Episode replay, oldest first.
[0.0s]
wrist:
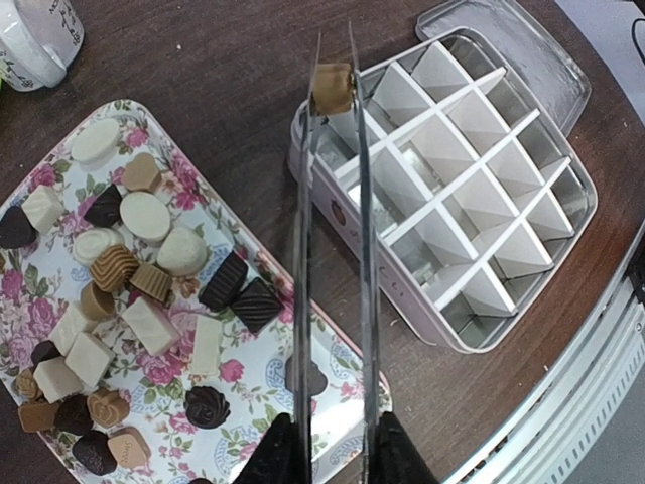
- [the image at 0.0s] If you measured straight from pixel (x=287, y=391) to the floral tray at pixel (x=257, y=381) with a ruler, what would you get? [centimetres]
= 2.0
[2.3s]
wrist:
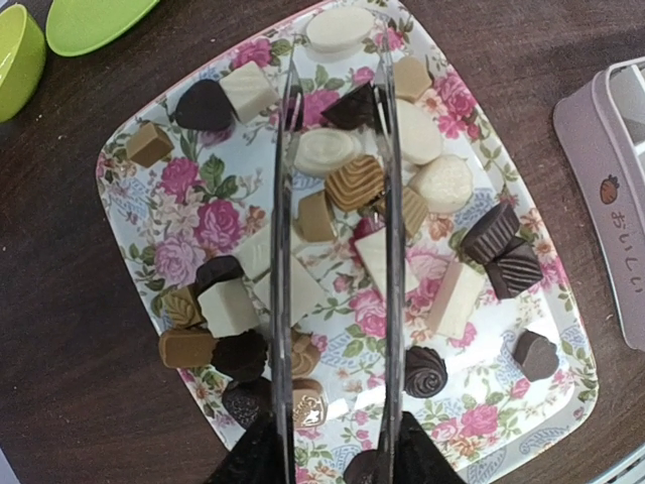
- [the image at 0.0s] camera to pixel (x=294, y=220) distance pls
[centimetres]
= 22.7
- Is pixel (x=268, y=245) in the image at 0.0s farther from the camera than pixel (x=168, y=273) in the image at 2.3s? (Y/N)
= Y
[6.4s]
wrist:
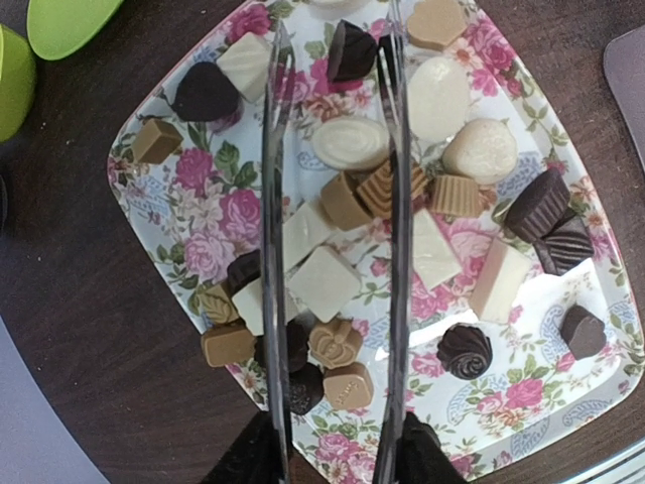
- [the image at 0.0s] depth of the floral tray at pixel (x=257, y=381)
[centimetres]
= 20.2
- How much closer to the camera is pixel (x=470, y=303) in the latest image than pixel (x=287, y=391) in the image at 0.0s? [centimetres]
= 4.7
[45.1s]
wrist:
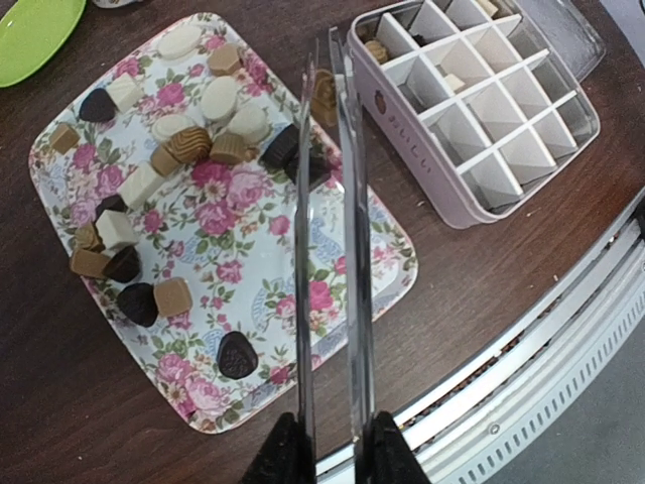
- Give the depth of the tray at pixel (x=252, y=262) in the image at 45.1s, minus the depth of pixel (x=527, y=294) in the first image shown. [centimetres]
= 3.9
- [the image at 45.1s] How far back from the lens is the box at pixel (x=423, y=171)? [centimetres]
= 24.9
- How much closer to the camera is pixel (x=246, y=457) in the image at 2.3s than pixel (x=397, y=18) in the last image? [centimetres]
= 17.1
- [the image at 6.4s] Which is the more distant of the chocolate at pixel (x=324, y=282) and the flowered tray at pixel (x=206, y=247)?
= flowered tray
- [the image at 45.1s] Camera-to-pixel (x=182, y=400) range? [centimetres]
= 22.4
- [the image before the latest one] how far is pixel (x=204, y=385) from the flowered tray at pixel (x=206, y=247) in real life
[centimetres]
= 10.5
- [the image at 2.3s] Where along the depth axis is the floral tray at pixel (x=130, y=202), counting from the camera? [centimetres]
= 18.7
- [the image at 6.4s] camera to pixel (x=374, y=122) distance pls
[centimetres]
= 14.3
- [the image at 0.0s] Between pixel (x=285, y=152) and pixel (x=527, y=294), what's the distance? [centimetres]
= 19.4
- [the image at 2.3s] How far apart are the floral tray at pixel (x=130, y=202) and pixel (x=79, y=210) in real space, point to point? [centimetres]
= 5.6
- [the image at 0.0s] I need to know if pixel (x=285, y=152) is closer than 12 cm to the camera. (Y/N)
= N
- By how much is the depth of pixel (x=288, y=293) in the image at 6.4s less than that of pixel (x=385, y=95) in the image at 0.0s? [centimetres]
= 5.2
